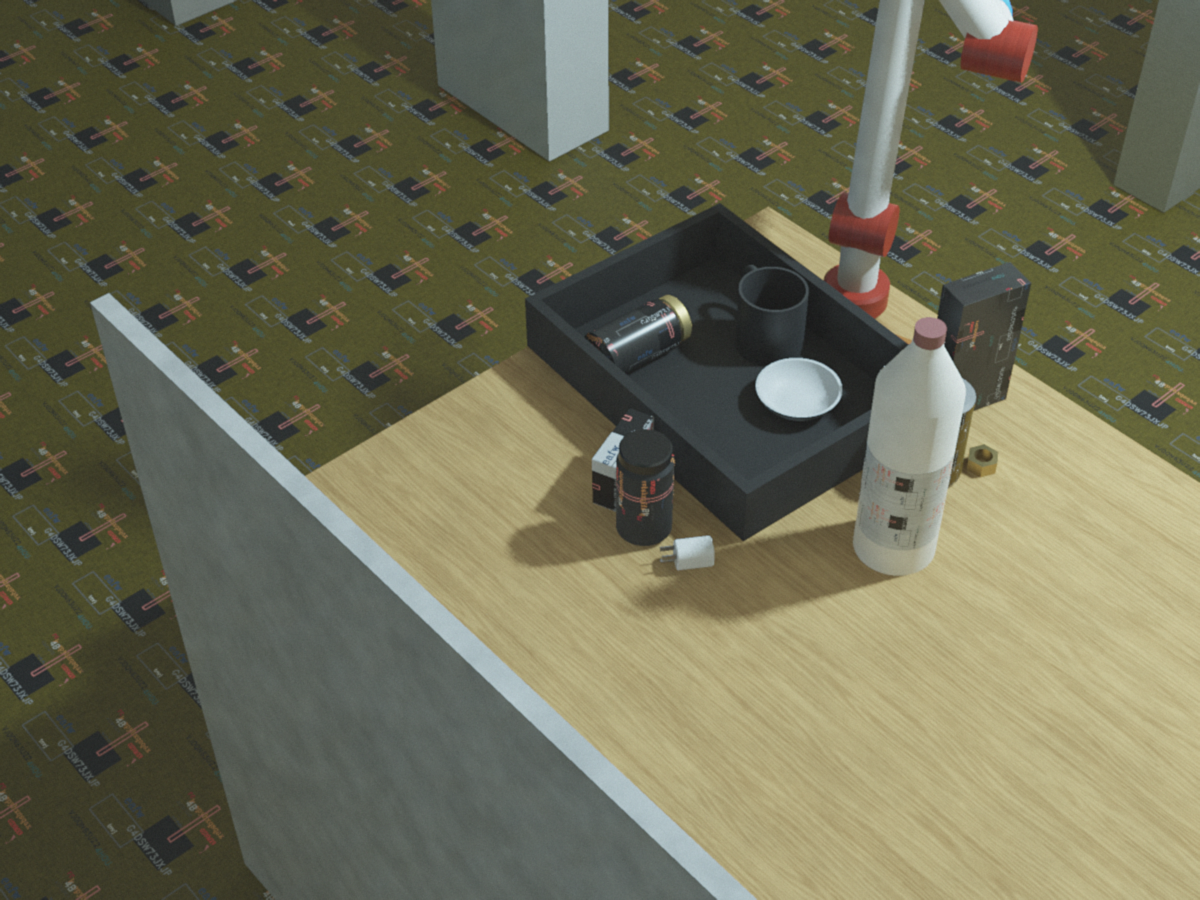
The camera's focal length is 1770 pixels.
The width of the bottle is 9 cm.
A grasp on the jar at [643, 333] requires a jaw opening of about 6 cm.
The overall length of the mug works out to 12 cm.
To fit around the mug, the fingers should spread 8 cm.
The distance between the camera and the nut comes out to 200 cm.
